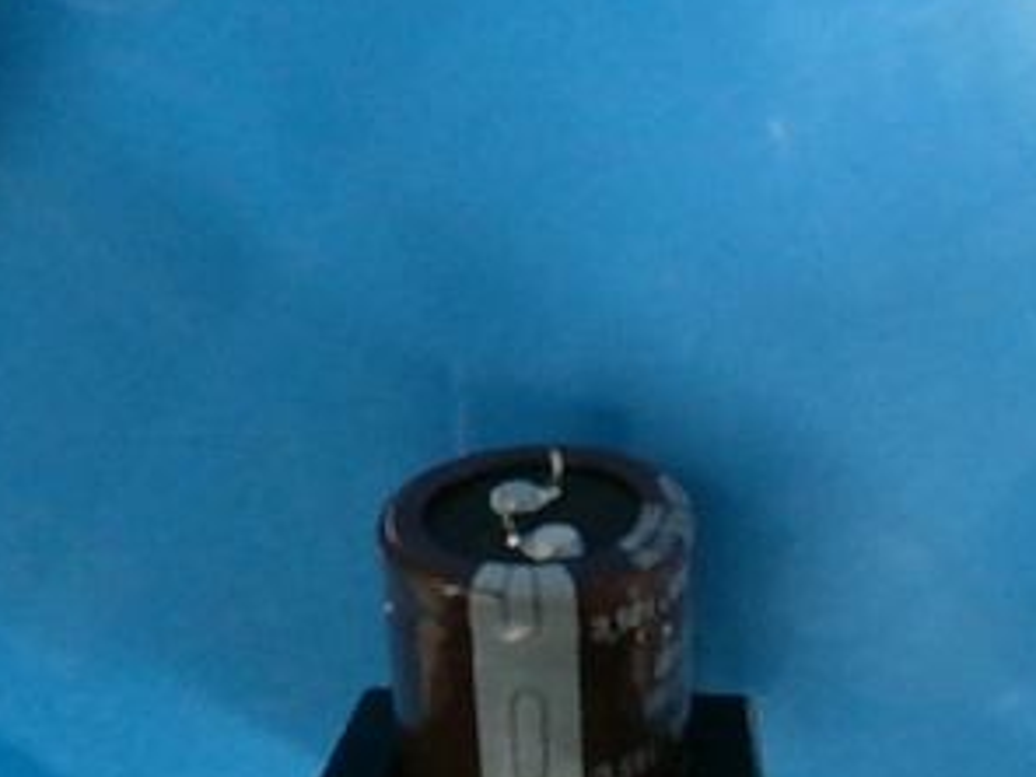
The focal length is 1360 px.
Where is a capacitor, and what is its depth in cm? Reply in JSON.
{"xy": [537, 561], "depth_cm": 11.9}
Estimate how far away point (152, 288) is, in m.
0.141
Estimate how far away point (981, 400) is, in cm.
14.4
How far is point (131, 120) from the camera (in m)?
0.135
